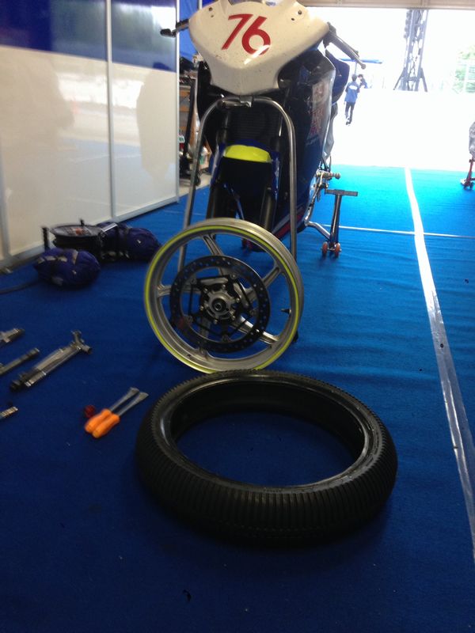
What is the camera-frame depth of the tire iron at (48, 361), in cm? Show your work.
Opposite edges: (12, 390), (84, 340)
True size parallel to the image plane ≈ 25.7 cm
Size in the image = √((84 - 12)² + (390 - 340)²) = 88 px
Focal length ≈ 600 px
Distance = focal length · true size / size in the image = 600 · 25.7 / 88 = 175.2 cm
